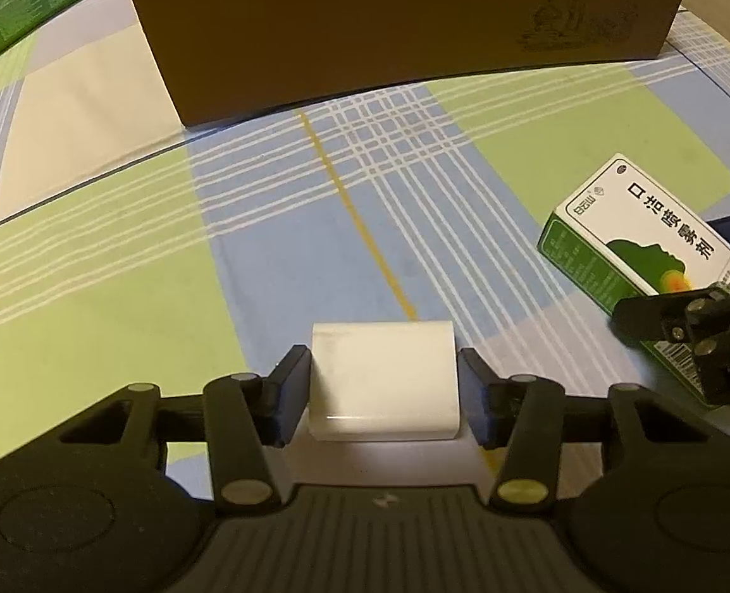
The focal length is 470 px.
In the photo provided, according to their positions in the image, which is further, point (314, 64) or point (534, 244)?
point (314, 64)

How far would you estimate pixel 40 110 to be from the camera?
0.278 metres

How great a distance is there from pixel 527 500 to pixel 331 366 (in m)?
0.101

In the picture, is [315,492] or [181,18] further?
[181,18]

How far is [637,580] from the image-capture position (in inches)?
1.64

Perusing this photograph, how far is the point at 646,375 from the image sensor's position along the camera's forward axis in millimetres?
176

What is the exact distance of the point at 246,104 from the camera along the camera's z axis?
0.248 m

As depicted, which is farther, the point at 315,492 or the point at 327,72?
the point at 327,72

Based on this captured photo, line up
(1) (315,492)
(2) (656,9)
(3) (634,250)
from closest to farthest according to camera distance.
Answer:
1. (1) (315,492)
2. (3) (634,250)
3. (2) (656,9)

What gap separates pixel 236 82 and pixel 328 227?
0.100 meters

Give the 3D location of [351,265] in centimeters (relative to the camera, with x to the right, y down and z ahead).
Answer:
(-0.6, -1.4, 21.0)

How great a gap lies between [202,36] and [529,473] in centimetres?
23.2

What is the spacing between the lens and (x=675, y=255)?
16.6cm

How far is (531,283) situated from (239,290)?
5.12 inches

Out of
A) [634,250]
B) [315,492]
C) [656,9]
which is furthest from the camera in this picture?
[656,9]

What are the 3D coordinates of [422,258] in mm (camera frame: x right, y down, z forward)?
(25, -17, 210)

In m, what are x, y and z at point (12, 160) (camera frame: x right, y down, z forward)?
(-0.253, -0.087, 0.257)

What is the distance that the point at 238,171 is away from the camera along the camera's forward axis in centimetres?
23.9

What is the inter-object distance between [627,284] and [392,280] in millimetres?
100

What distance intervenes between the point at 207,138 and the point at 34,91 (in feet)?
0.654

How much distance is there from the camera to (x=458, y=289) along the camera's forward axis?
20.1 cm

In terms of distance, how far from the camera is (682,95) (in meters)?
0.253

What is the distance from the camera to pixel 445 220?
21.8 cm
